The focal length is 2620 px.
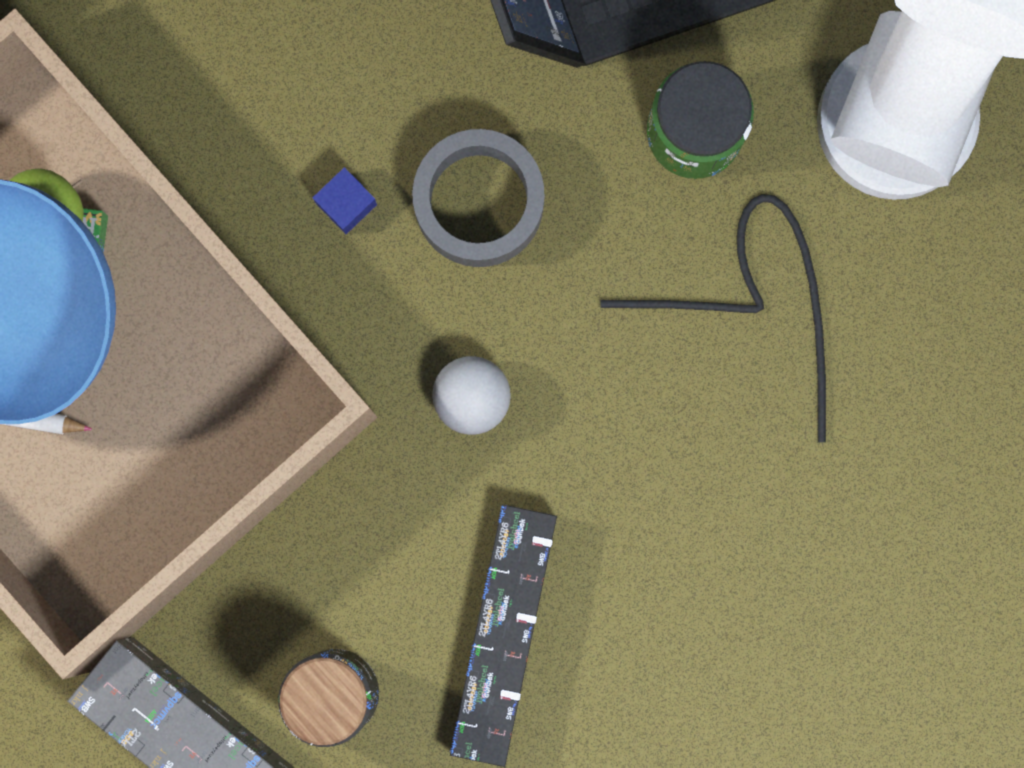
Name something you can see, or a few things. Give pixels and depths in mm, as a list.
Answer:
- ball (471, 395): 1995 mm

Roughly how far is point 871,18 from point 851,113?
0.16 m

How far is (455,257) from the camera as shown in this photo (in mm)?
2027

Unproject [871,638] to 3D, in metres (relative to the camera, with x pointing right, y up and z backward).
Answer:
(0.280, -0.199, -2.042)

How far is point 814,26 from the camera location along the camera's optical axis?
6.812 feet

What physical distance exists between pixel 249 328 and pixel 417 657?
0.29m

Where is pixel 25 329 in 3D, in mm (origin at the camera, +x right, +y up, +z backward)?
(-369, 41, -1984)

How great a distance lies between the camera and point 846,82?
2.04 m

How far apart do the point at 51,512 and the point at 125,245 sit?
0.713ft

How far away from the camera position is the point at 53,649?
1922 mm

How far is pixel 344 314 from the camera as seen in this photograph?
2060 mm

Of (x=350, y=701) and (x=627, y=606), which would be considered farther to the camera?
(x=627, y=606)

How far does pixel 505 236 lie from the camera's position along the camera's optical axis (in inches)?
79.37

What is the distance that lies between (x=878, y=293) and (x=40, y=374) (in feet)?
2.14

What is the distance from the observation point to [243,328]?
2056 millimetres

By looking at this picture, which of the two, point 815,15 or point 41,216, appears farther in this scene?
point 815,15

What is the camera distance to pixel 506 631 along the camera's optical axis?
6.572ft
